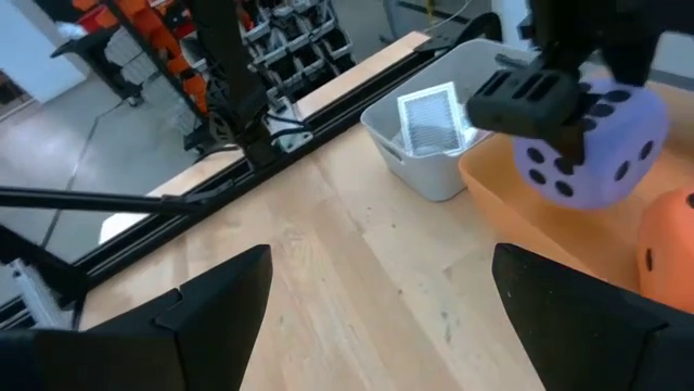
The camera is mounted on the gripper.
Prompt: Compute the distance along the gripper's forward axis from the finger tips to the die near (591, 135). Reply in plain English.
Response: The along-axis distance from the fingertips to the die near (591, 135) works out to 15.1cm.

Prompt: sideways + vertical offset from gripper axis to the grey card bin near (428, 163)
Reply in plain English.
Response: The sideways and vertical offset from the gripper's axis to the grey card bin near (428, 163) is 7.2cm right and 3.9cm down.

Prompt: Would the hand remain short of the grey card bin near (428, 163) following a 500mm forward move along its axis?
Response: No.

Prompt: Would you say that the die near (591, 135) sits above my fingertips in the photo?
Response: Yes.

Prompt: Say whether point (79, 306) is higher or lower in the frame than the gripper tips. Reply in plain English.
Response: In the frame, point (79, 306) appears lower than the gripper tips.

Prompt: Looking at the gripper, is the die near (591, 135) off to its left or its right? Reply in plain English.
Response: To reach the die near (591, 135), the hand has to go right.

